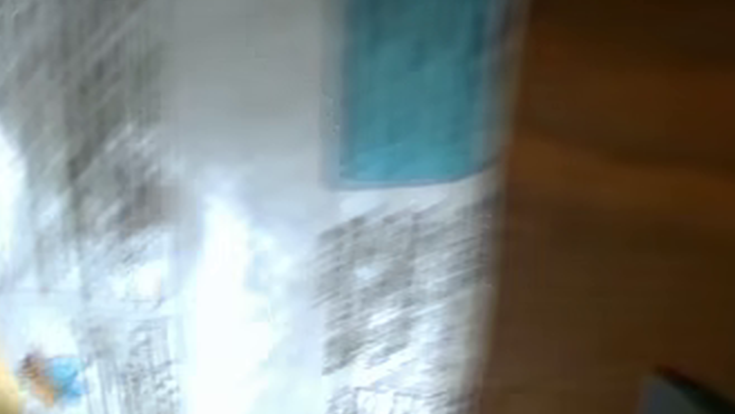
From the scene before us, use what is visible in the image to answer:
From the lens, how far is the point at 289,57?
0.129 m

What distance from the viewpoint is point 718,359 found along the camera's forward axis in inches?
8.44

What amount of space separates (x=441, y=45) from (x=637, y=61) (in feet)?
0.221

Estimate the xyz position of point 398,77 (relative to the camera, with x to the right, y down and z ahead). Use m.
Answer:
(0.005, -0.024, 0.137)

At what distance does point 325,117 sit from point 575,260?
0.091m

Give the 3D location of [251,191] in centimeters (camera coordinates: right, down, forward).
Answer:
(-2.2, -0.3, 13.5)

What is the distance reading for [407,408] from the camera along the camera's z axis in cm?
16.6

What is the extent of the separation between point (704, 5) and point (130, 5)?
0.134 m

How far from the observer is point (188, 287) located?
0.138 metres

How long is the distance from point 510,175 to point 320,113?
67mm

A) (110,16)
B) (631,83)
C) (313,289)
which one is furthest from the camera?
(631,83)

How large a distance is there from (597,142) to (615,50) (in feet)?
0.073

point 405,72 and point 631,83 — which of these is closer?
point 405,72

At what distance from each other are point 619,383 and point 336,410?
9.1 cm

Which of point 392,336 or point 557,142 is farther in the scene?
point 557,142

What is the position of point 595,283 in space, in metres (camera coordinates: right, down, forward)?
(0.058, 0.020, 0.199)

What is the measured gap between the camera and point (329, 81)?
0.436ft

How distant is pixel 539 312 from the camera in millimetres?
199

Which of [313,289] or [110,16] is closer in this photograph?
[110,16]

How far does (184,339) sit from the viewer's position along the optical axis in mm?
143

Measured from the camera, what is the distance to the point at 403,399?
164mm

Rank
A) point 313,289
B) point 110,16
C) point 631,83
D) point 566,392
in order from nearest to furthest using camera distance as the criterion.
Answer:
1. point 110,16
2. point 313,289
3. point 631,83
4. point 566,392

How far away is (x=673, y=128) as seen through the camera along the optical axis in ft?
0.622
